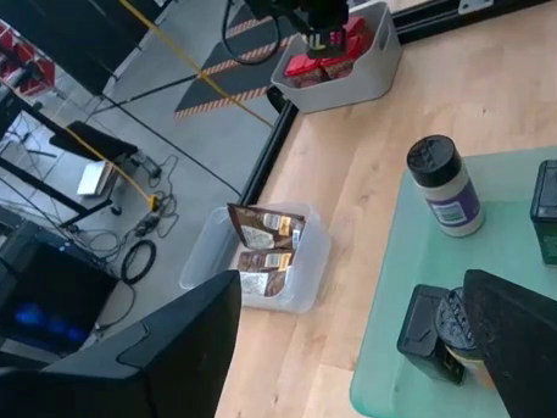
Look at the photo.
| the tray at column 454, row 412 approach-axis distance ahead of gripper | 6 inches. |
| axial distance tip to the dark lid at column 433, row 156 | 10 inches. |
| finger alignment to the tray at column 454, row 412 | Right: 4 inches, then down: 8 inches. |
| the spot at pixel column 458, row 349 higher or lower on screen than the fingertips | Lower. |
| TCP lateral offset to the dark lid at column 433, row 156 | Right: 4 inches. |
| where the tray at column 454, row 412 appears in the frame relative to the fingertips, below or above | Below. |
